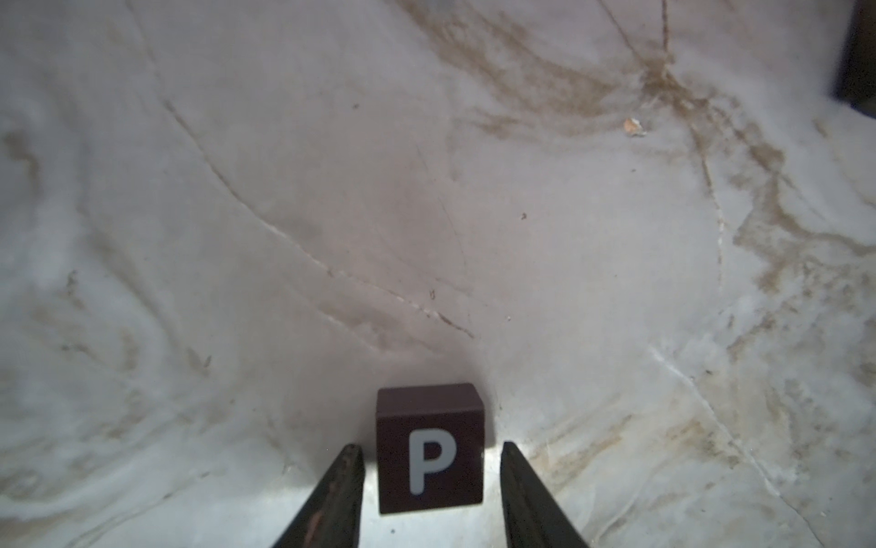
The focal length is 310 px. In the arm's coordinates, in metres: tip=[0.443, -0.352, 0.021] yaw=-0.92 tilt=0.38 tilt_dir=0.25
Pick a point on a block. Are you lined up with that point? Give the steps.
Block: pixel (430, 419)
Where the gripper would land: (433, 457)
Offset right in the picture ≈ -0.002 m
Offset up in the picture ≈ 0.018 m
Picture right, in the arm's axes = (cos(yaw), sin(yaw)) = (cos(-0.92), sin(-0.92)) = (0.606, -0.796)
Picture up, in the arm's axes = (-sin(yaw), cos(yaw)) = (0.796, 0.606)
Move = offset right × picture right + offset up × picture up = -0.002 × (0.606, -0.796) + 0.018 × (0.796, 0.606) = (0.013, 0.012) m
Goal = tip + move = (0.443, -0.352) + (0.013, 0.012) = (0.456, -0.340) m
Distance to move = √(0.013² + 0.012²) = 0.018 m
Lined up (within 0.02 m)? 0.018 < 0.02, so yes
